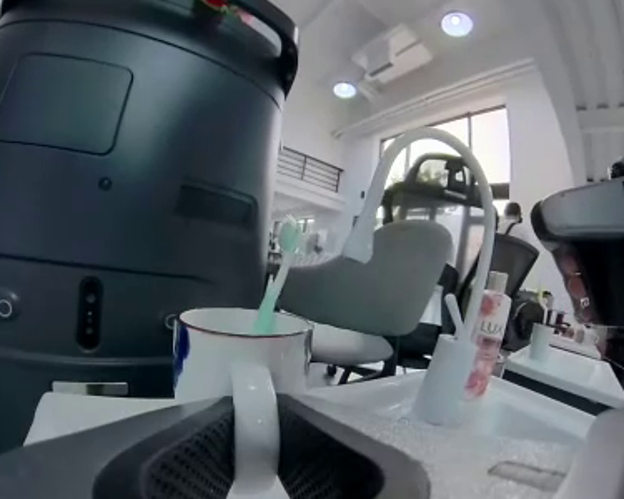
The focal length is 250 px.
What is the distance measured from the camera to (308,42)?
4.444 m

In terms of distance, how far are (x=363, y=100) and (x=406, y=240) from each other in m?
6.778

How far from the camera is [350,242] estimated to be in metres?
0.241

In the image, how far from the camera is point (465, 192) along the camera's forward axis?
94.2 cm

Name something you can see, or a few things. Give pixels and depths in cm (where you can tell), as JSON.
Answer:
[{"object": "mug", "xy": [240, 340], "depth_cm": 10.3}, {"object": "toothbrush", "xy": [275, 275]}]

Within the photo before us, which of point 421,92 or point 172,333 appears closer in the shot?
point 172,333

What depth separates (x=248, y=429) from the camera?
82 millimetres

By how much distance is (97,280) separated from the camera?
0.218 meters

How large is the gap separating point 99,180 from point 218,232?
6.45 inches

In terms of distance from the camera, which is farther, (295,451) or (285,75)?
(285,75)

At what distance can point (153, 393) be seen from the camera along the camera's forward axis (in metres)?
0.261

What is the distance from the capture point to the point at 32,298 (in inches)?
6.61

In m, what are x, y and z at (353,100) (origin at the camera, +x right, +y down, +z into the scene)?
(1.194, -3.871, 6.219)

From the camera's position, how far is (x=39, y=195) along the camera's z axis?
17.2cm

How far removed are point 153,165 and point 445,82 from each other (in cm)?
602.2

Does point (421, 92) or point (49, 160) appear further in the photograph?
point (421, 92)

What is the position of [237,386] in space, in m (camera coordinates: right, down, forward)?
(-0.029, 0.057, 0.091)

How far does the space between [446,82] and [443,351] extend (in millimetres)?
5933
